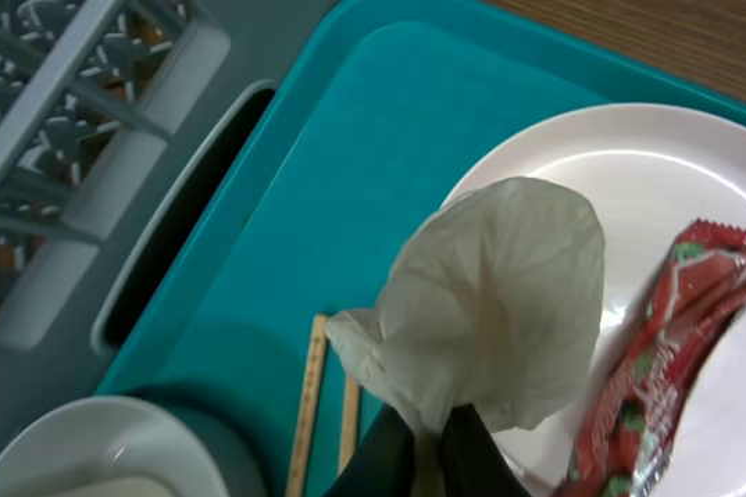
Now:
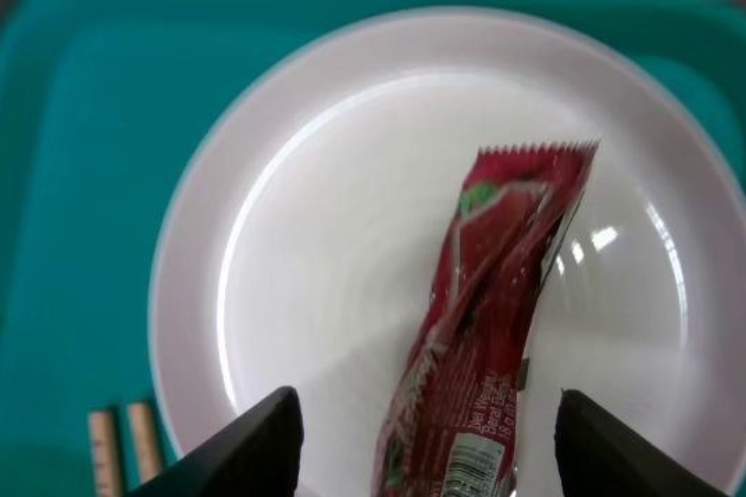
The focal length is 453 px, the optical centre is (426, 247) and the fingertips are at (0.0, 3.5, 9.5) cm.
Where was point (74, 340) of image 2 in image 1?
[310, 252]
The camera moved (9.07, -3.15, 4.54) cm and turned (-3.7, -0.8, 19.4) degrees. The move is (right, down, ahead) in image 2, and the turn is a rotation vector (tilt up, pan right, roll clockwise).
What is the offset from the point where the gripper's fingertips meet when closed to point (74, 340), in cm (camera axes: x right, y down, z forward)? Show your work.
In image 1: (310, 252)
Lens distortion: small
Without the rotation = (310, 252) rotated by (3.7, 0.8, -19.4) degrees = (320, 260)
Disparity in x = 320 - 74 = 246 px
Pixels from centre = 320 - 426 = -106 px
Depth = (focal length * move right - pixels from centre * move ahead) / disparity = (453 * 9.07 - (-106) * 4.54) / 246 = (4108.71 - (-481.24)) / 246 = 4589.95 / 246 = 18.7 cm
Right of the camera ~ -14.8 cm
Down from the camera ~ 3.9 cm
From the fingertips = (right, down, depth) - fingertips = (-14.8, 3.9, 18.7) - (0.0, 3.5, 9.5) = (-14.8, 0.4, 9.2) cm
Between the fingers? no
